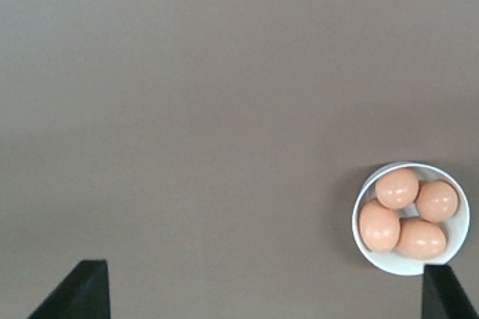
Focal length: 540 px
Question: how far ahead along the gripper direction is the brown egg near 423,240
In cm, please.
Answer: The brown egg near 423,240 is 35.1 centimeters ahead.

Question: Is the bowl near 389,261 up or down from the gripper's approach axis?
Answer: It's down.

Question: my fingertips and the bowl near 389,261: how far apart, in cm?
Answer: Looks like 41.0 centimeters.

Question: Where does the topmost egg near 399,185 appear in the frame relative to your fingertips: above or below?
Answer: In the frame, the topmost egg near 399,185 is above the fingertips.

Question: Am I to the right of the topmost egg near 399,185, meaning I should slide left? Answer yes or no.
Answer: no

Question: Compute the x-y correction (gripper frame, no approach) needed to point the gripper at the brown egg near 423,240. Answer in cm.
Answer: You'd move 13.1 centimeters right and 14.1 centimeters down.

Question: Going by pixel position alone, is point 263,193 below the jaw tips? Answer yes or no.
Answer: No.

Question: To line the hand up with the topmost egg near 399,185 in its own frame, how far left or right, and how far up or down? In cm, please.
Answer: You'd move 10.7 centimeters right and 8.5 centimeters down.

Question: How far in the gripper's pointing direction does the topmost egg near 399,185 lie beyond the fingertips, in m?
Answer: About 0.353 meters along the axis.

